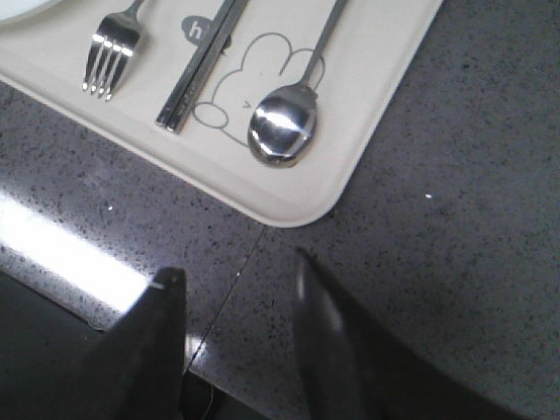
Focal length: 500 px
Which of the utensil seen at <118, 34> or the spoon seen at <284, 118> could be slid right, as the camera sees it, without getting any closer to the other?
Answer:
the spoon
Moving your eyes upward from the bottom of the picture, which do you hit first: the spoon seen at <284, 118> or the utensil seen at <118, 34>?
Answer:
the spoon
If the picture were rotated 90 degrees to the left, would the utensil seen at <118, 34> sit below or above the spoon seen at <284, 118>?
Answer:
below
